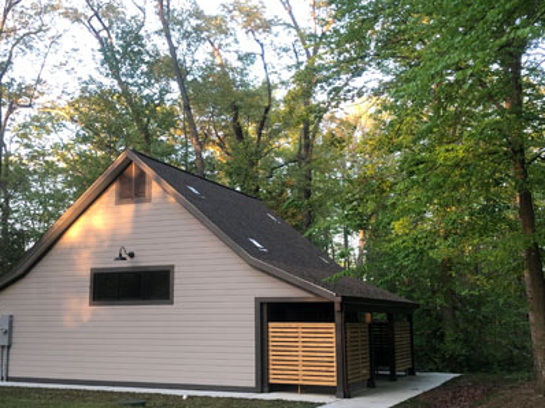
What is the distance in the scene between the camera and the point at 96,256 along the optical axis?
15.7 meters

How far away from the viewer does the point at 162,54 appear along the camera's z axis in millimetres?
28755

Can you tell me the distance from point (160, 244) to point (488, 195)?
790cm

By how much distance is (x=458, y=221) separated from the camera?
11.1 m

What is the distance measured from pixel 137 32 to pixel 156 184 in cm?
1542

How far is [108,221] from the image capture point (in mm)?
15679

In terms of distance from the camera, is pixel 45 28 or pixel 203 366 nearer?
pixel 203 366

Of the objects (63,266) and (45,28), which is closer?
(63,266)

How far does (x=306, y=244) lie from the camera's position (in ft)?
65.4

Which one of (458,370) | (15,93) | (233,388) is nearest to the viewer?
(233,388)

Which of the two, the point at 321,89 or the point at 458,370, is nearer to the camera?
the point at 321,89

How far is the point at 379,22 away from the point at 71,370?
37.3 feet

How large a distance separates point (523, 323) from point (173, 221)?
12.8 meters

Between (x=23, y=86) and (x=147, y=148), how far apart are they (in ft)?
21.1

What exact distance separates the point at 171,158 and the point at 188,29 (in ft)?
20.7

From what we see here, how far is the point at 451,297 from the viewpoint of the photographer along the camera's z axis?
2038cm

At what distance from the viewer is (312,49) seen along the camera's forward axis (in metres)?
27.2

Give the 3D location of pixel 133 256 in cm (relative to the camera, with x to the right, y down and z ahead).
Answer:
(-356, 135, 1520)

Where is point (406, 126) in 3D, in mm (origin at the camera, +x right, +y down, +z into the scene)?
(2413, -1409, 11178)

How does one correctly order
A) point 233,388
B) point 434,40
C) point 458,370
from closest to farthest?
point 434,40
point 233,388
point 458,370

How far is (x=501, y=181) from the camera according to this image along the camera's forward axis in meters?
10.7

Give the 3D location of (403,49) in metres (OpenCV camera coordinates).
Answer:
(2.66, -3.15, 12.55)

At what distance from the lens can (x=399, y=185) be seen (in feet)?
34.8
